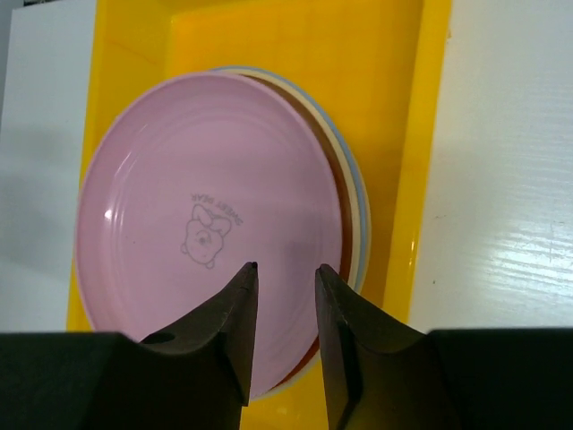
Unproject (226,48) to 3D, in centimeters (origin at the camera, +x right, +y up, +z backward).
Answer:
(-5.2, 13.5, -27.8)

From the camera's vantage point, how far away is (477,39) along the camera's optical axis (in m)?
0.202

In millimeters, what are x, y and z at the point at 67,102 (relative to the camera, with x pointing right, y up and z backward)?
(-243, 126, -375)

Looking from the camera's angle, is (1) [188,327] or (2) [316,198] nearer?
(1) [188,327]

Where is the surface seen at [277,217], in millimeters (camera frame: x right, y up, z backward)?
(-9, 1, -197)

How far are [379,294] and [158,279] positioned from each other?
0.144 meters

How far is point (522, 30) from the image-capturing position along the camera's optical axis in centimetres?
19.3

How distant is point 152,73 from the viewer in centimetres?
29.9

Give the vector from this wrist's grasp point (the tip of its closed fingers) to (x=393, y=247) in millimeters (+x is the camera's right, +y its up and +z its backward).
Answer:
(49, 9, -13)

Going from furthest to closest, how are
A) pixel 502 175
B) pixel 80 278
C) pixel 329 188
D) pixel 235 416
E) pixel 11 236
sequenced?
pixel 11 236, pixel 80 278, pixel 502 175, pixel 329 188, pixel 235 416

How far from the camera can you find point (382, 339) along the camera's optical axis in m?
0.072

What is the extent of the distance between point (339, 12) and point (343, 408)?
24.5cm

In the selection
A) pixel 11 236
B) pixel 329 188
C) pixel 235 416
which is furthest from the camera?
pixel 11 236

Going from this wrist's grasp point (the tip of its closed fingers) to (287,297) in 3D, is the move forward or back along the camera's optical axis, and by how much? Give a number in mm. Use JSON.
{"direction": "forward", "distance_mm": 44}

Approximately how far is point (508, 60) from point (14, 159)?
50.9 cm

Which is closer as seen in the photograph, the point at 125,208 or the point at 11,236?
the point at 125,208

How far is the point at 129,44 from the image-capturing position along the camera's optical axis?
0.277 meters

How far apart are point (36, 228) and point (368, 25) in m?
0.404

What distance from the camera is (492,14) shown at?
199mm

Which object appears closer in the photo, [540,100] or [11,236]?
[540,100]

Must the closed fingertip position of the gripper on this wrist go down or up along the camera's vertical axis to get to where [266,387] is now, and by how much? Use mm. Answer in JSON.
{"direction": "down", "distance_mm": 68}

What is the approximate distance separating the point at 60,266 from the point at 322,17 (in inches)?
14.01

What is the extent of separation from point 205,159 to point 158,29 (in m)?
0.158

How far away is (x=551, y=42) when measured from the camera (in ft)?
0.613

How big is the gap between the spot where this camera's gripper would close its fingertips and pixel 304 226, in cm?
4.3

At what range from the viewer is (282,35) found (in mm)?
256

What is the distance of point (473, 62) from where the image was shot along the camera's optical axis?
0.666 ft
